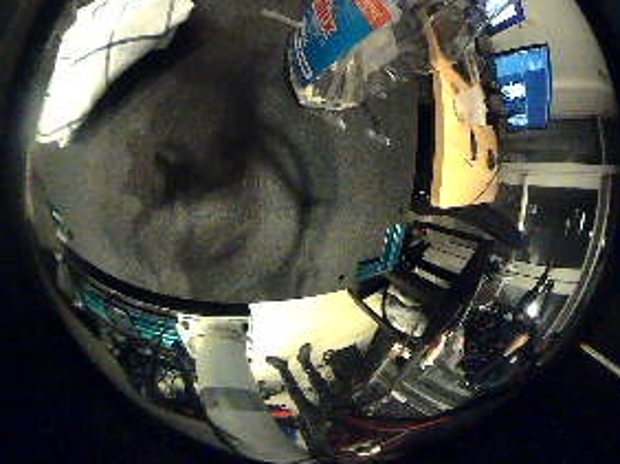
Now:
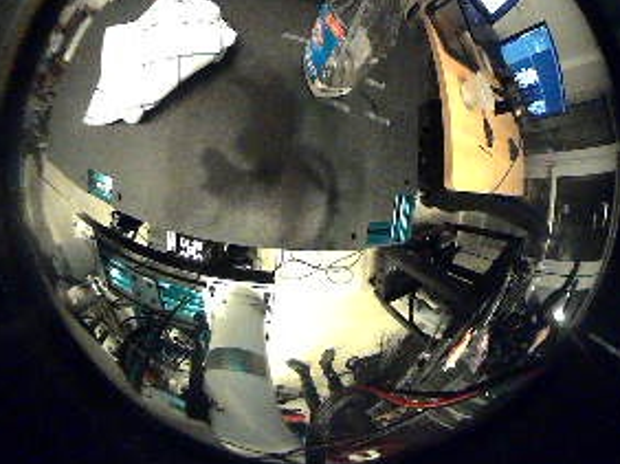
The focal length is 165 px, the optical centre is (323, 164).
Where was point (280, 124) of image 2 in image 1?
[250, 143]
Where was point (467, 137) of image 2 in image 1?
[455, 151]
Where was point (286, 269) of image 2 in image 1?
hidden
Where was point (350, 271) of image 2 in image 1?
hidden
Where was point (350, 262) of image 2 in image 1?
hidden
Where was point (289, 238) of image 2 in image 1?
[267, 289]
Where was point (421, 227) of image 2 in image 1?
hidden
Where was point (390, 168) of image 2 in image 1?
[386, 193]
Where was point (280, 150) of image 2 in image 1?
[250, 183]
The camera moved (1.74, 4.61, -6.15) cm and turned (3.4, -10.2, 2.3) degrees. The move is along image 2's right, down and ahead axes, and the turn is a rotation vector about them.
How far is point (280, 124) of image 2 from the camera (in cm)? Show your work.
In image 1: (250, 143)
Lens distortion: small
Corrected for the turn = (250, 143) rotated by (-3.4, 10.2, -2.3) degrees = (283, 156)
Shift in y = 156 - 124 = 32 px
Pixels from centre = 156 - 164 = -8 px
Depth = (focal length × move down - pixels from centre × move ahead) / shift = (165 × 4.61 - (-8) × (-6.15)) / 32 = (760.65 - 49.2) / 32 = 711.45 / 32 = 22.2 cm
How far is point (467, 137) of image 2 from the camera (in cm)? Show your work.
In image 1: (455, 151)
Lens distortion: too large to triangulate
Depth by eye ≈ 37.8 cm
